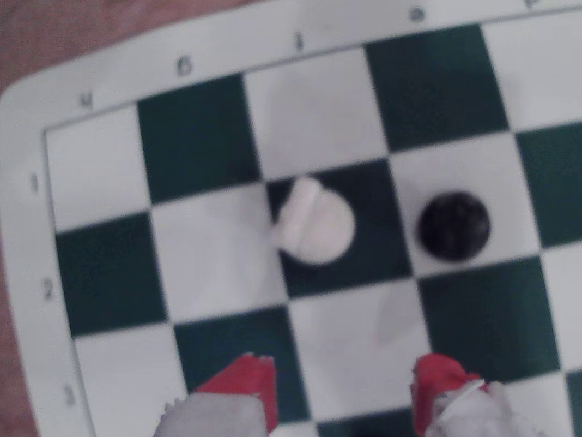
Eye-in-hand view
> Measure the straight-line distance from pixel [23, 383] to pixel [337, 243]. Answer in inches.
I'd say 4.8in.
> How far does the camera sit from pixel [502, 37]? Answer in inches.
About 7.5in from the camera.
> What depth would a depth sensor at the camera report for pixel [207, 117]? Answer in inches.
Maybe 8.1in.
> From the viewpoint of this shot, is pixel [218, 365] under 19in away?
yes
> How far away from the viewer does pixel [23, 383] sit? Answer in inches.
Pixel [23, 383] sits about 8.2in away.
